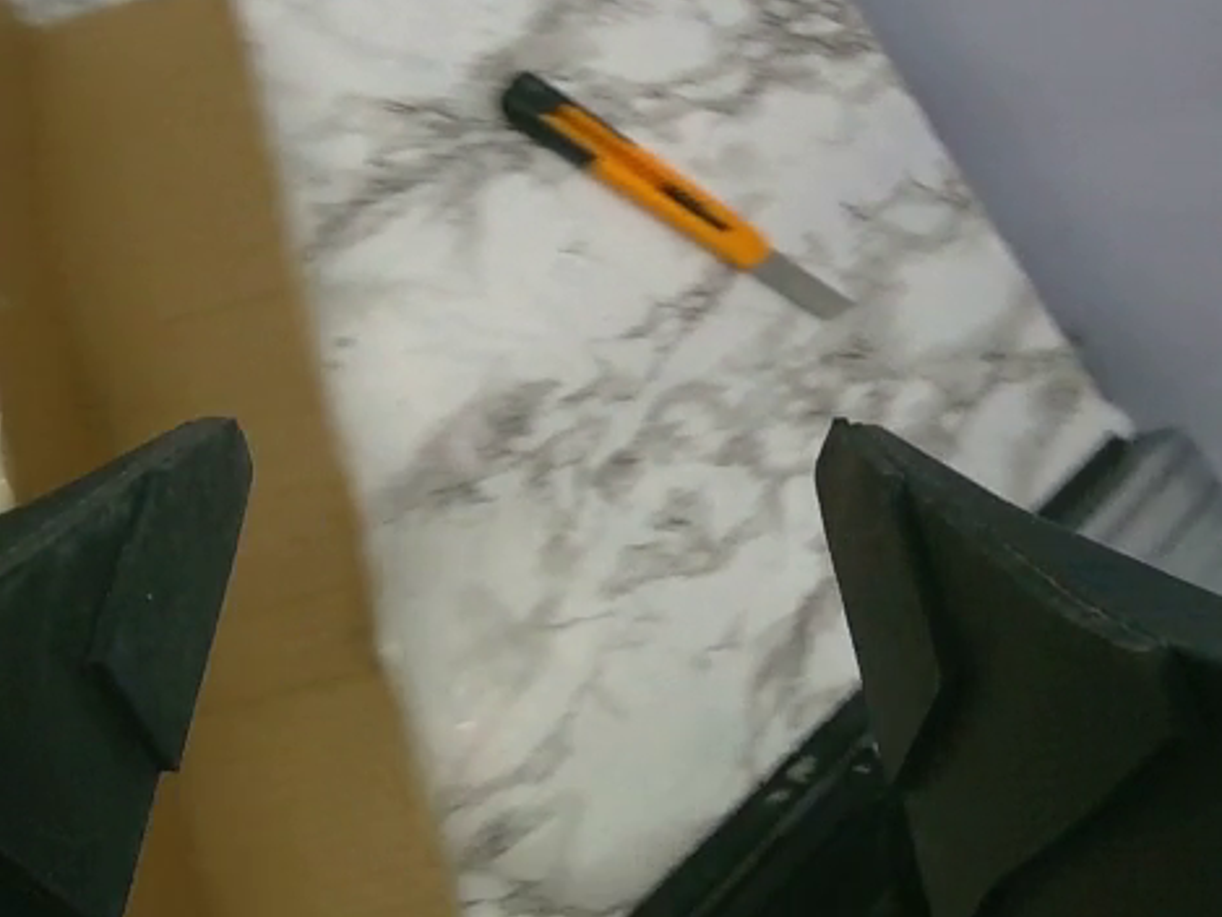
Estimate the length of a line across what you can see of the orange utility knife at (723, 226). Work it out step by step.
Physical span ~ 21.7 cm
Edge pixels: (506, 88), (846, 305)
Span in the image = sqrt((846 - 506)**2 + (305 - 88)**2) = 403 px
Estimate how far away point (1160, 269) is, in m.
0.575
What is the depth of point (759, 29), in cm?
58.1
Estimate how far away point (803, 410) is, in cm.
53.0
